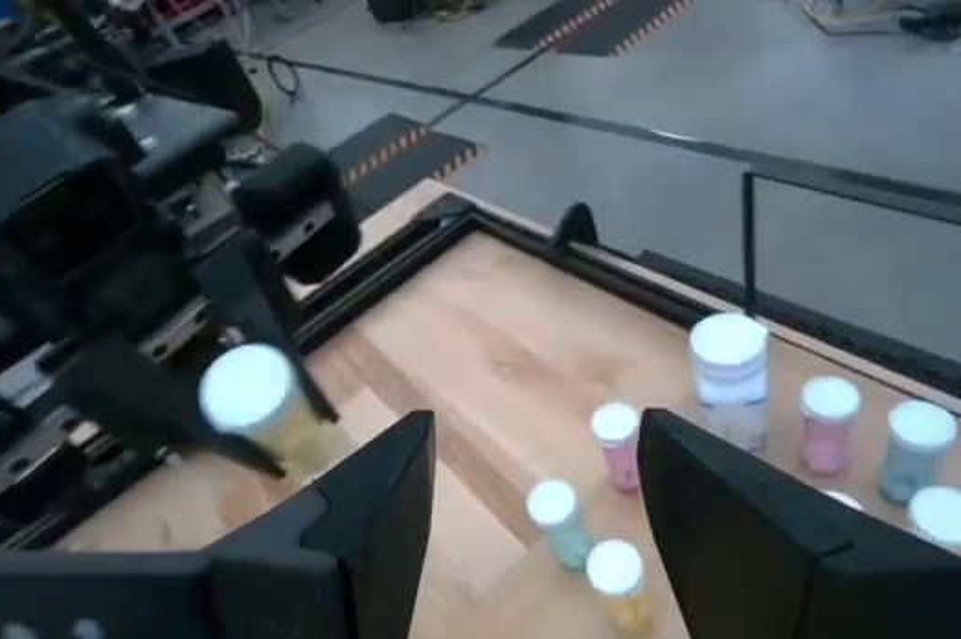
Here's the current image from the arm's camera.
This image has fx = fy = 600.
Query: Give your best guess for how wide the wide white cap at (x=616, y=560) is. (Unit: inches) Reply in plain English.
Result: The wide white cap at (x=616, y=560) is roughly 1.0 in across.
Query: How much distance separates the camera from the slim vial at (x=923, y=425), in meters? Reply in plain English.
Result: Relative to the camera, the slim vial at (x=923, y=425) sits at a depth of 0.286 m.
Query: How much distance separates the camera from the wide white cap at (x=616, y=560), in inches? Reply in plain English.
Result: The wide white cap at (x=616, y=560) sits 11.3 in from the camera.
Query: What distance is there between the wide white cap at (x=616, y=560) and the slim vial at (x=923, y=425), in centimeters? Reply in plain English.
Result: The actual distance between the wide white cap at (x=616, y=560) and the slim vial at (x=923, y=425) is close to 16.2 cm.
